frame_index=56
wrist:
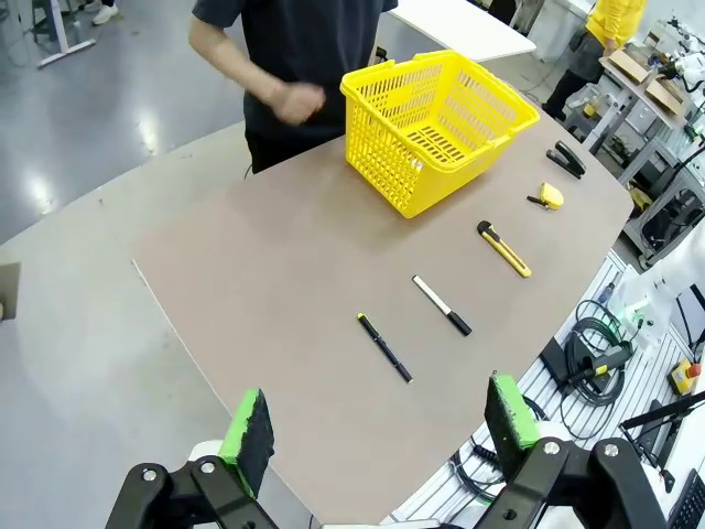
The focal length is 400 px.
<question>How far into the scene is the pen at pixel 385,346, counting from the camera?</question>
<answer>0.61 meters</answer>
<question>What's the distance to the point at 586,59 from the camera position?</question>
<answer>2.13 meters</answer>
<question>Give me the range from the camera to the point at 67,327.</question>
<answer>1.31 meters</answer>
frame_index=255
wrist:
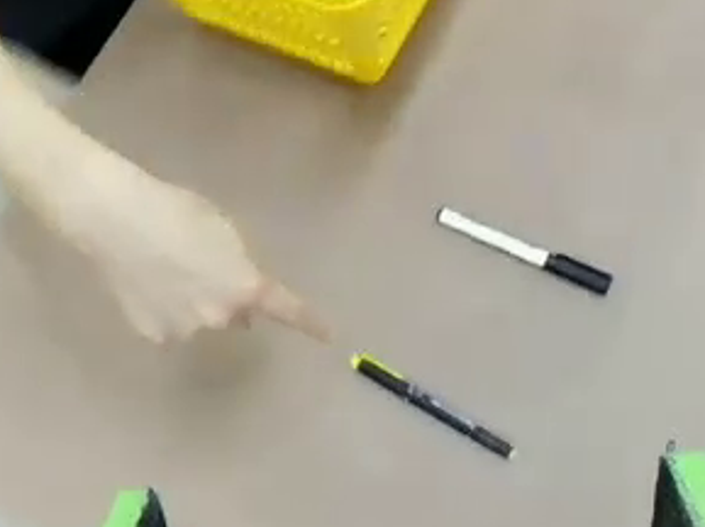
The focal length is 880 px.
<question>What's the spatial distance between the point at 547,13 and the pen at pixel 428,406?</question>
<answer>0.33 meters</answer>
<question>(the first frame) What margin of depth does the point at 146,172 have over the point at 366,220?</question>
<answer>1.03 meters</answer>
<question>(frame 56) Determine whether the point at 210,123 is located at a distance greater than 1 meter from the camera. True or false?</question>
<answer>true</answer>
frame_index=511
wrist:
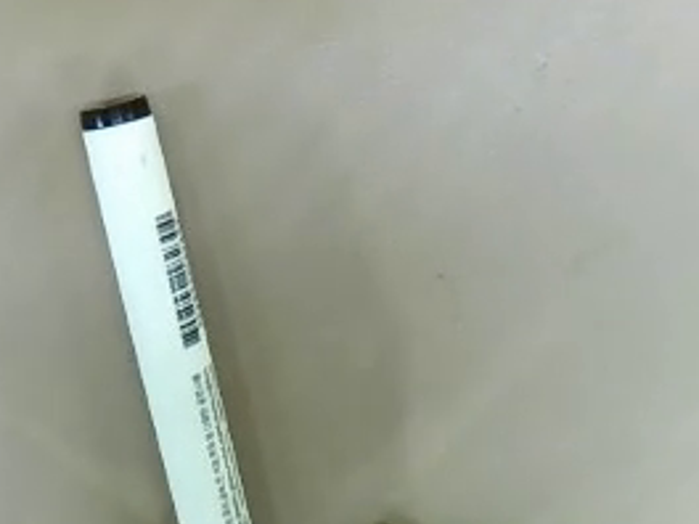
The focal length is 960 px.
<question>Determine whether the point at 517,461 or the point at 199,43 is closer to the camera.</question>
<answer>the point at 199,43</answer>
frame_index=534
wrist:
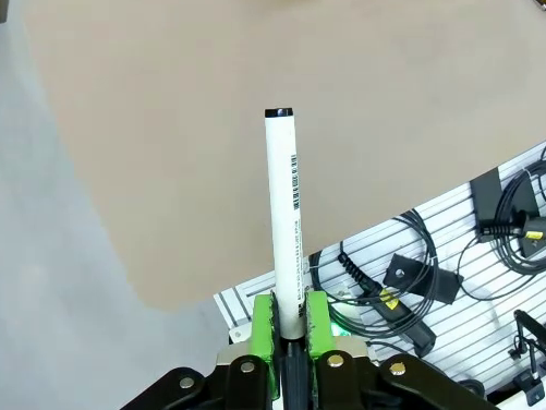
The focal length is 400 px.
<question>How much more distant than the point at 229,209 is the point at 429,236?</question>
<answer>0.11 meters</answer>
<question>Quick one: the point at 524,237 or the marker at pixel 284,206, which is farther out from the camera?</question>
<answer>the point at 524,237</answer>
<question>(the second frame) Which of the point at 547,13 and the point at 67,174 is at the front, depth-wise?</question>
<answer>the point at 67,174</answer>
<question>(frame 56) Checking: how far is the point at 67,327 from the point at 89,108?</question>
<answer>1.44 meters</answer>
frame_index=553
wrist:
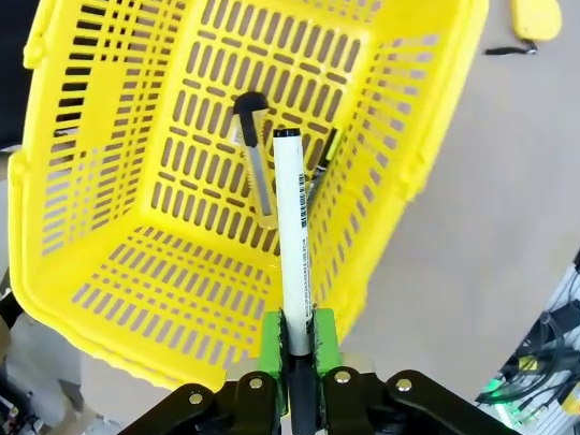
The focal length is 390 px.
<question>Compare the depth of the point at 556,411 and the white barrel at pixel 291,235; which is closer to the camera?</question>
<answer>the white barrel at pixel 291,235</answer>
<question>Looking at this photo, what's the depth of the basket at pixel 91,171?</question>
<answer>0.32 meters</answer>
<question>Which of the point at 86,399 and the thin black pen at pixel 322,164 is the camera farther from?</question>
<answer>the point at 86,399</answer>
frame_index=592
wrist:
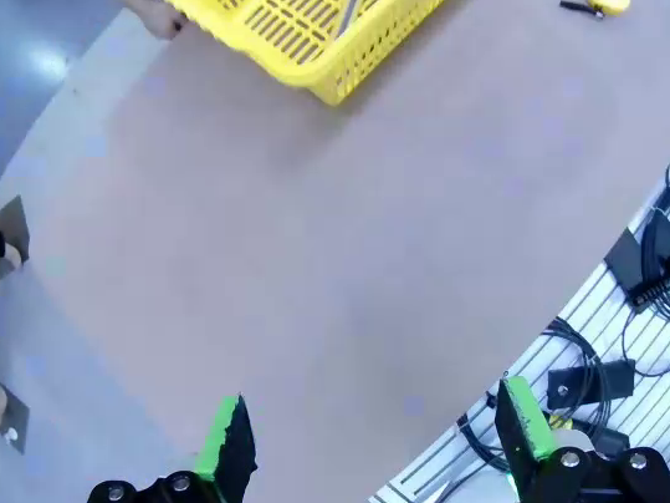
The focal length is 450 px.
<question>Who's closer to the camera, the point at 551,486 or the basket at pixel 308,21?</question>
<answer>the point at 551,486</answer>
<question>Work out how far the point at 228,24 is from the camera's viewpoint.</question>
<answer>0.33 meters</answer>
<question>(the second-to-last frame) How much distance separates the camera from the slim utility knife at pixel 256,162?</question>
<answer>0.39 meters</answer>
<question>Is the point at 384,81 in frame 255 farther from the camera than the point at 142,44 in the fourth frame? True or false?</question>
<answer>true</answer>
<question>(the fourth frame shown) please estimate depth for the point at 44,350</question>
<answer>1.65 meters</answer>
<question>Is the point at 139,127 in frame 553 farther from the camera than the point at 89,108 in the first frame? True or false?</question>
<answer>false</answer>
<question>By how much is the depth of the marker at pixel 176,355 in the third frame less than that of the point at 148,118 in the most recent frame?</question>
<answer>0.41 meters</answer>
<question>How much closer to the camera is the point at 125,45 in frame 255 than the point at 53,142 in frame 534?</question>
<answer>0.71 meters</answer>
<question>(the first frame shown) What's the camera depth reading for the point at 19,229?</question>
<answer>1.48 meters</answer>
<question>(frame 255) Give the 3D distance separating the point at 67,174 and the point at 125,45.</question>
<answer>0.30 meters</answer>
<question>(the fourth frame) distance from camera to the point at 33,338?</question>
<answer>1.64 meters</answer>
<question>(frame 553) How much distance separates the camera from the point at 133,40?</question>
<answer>0.29 meters</answer>
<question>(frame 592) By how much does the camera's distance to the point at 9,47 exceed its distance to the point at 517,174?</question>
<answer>1.19 meters</answer>
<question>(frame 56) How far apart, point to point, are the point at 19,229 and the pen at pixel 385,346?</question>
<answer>1.92 meters</answer>
